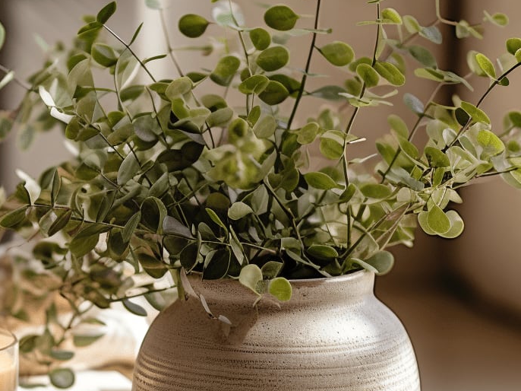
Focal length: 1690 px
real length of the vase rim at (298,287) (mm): 111
